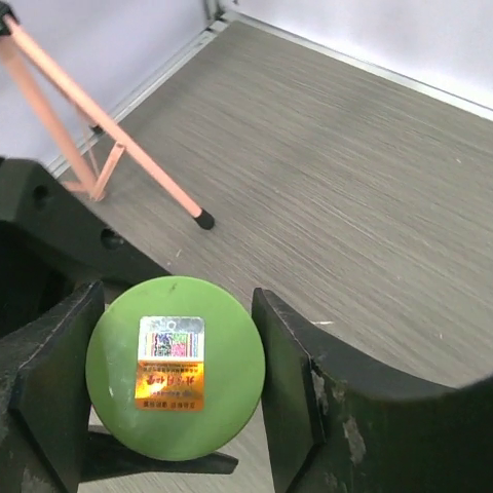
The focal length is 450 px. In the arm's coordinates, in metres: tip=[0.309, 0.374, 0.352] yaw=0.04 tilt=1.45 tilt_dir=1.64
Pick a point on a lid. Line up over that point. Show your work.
Lid: pixel (176, 340)
Going straight down, the gripper lands at: (269, 446)
Error right in the image: about 0.006 m, after correcting for the viewing angle (in raw pixels, the point is left of the landing spot)
Error up in the image: about -0.022 m, after correcting for the viewing angle (in raw pixels, the point is above the landing spot)
Image right, in the arm's axes = (cos(yaw), sin(yaw)) = (cos(0.04), sin(0.04)) = (0.999, 0.040)
Image up, in the arm's axes = (-sin(yaw), cos(yaw)) = (-0.040, 0.999)
Move = error right * image right + error up * image up = 0.006 * (0.999, 0.040) + (-0.022) * (-0.040, 0.999) = (0.007, -0.022) m
New position = tip + move = (0.309, 0.374) + (0.007, -0.022) = (0.316, 0.352) m
Length of the move = sqrt(0.007^2 + (-0.022)^2) = 0.023 m
Already lined up (within 0.02 m)? 0.023 >= 0.02, so no
